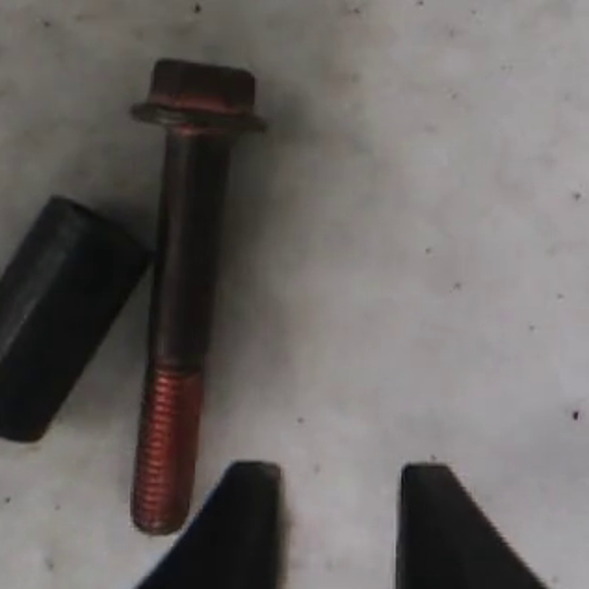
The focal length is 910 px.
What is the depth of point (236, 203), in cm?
14.9
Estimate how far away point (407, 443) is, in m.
0.157
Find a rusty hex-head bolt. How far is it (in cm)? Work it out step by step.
Location: (203, 104)
Opposite edges: (197, 64), (197, 448)
Apparent size = 448 − 64 = 384 px
True size ≈ 6.1 cm
Distance = focal length × true size ÷ apparent size = 910 × 6.1 ÷ 384 = 14.5 cm
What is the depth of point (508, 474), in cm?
16.0
